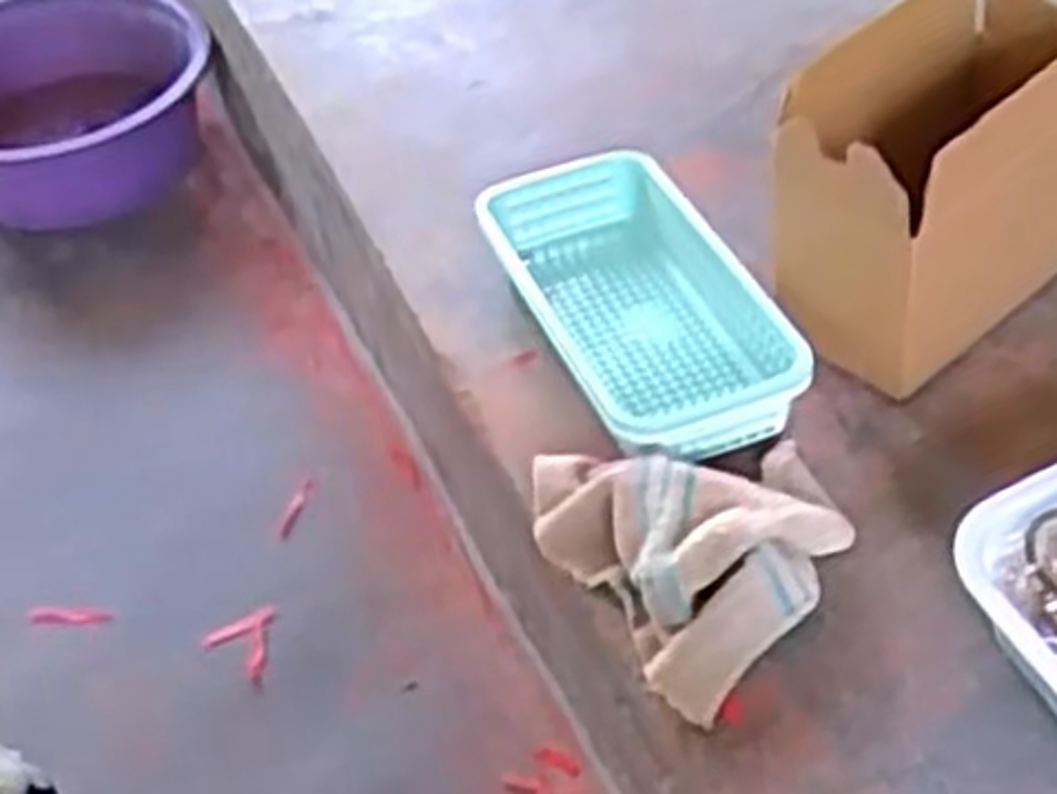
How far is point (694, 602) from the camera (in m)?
0.811
